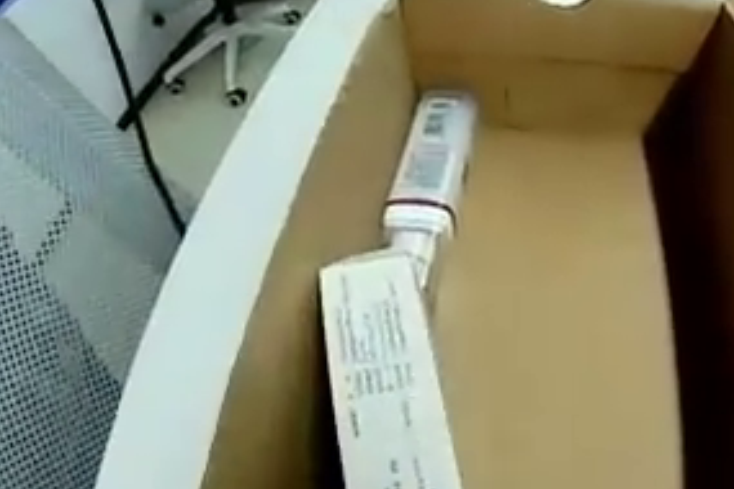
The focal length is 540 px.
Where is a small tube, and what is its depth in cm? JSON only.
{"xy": [431, 155], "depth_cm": 22.8}
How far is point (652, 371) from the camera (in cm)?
20.1
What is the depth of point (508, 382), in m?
0.204
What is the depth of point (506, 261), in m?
0.233
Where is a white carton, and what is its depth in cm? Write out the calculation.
Pixel: (408, 459)
Edge pixels: (347, 487), (458, 465)
Size in the image = sqrt((458 - 347)**2 + (487 - 465)**2) = 113 px
Physical size ~ 2.6 cm
Depth = focal length * physical size / size in the image = 540 * 2.6 / 113 = 12.4 cm
